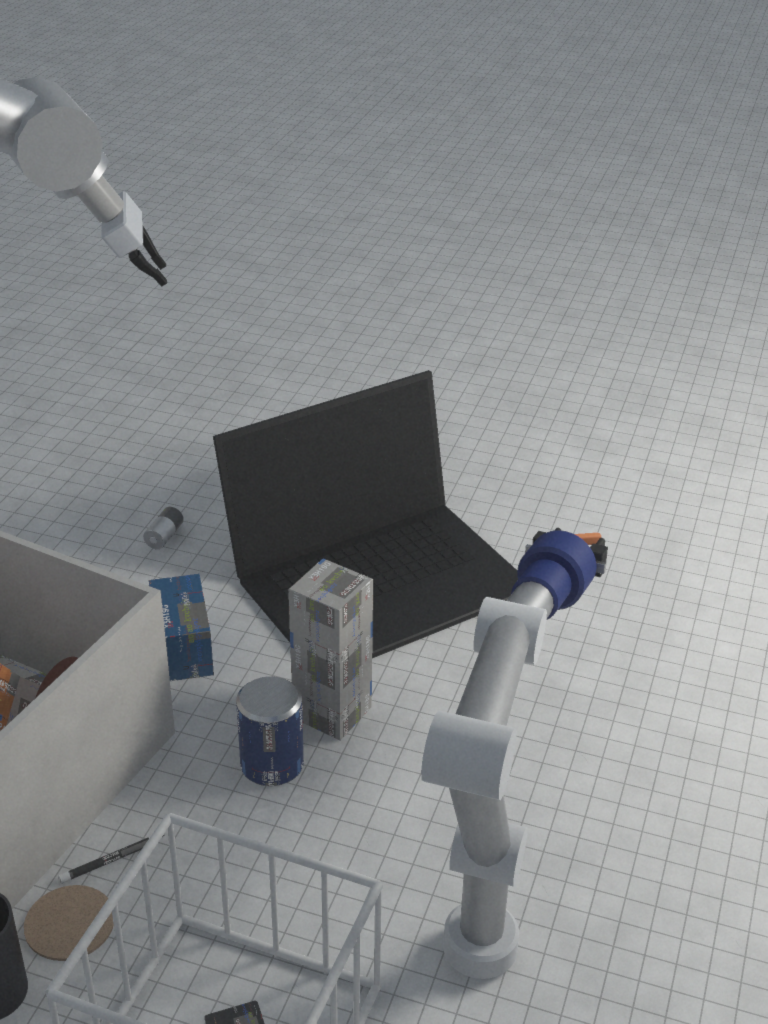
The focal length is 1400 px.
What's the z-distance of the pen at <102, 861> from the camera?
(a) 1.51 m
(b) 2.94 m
a

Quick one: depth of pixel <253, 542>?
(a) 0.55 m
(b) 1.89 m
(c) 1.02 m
b

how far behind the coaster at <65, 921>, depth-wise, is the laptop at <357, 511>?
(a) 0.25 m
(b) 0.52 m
b

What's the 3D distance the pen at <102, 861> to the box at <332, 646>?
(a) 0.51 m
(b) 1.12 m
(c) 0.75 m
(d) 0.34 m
d

